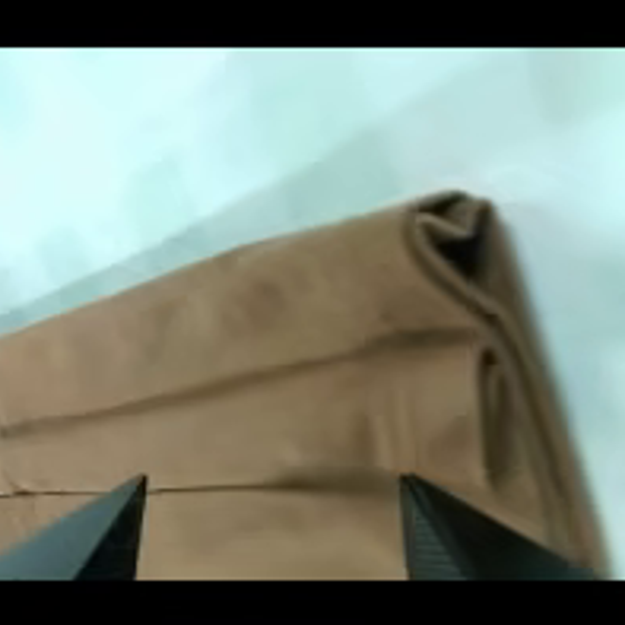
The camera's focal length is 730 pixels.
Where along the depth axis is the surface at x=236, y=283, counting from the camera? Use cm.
22.2 centimetres
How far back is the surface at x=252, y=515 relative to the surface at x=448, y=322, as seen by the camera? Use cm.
8.0 centimetres
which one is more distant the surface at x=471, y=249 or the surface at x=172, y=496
the surface at x=172, y=496
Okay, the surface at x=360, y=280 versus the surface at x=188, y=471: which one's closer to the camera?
the surface at x=360, y=280
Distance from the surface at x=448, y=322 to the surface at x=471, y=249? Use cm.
1.8 centimetres
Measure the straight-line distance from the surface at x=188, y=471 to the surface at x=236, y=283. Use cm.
9.0 centimetres
